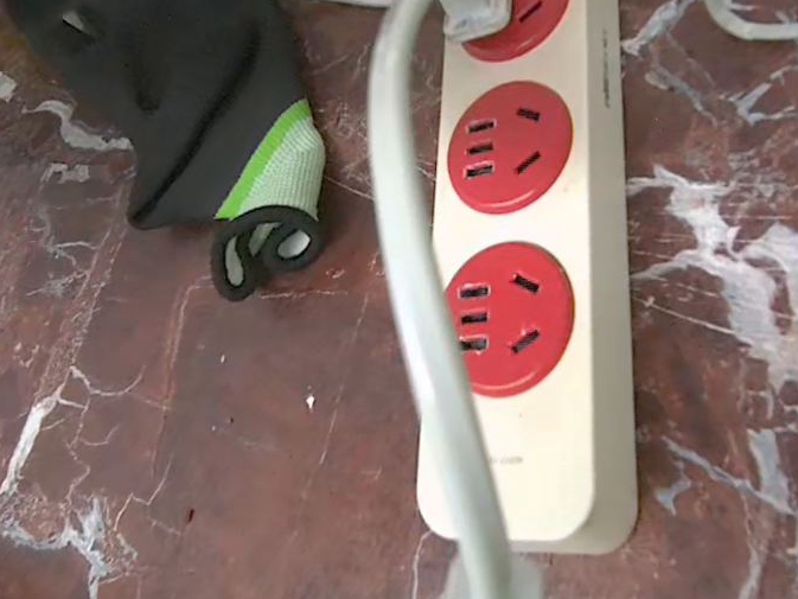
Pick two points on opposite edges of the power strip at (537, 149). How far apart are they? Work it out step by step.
Physical size ≈ 5.2 cm
Edges: (435, 154), (623, 146)
Size in pixels = √((623 − 435)² + (154 − 146)²) = 188 px
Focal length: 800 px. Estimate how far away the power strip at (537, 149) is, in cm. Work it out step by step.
Distance from the camera = focal length × physical size / size in pixels = 800 × 5.2 / 188 = 22.1 cm
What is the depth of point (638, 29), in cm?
24.7
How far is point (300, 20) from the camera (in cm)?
33.1
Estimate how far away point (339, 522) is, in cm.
23.5
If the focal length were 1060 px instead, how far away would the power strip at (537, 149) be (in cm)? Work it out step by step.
Distance from the camera = focal length × physical size / size in pixels = 1060 × 5.2 / 188 = 29.3 cm
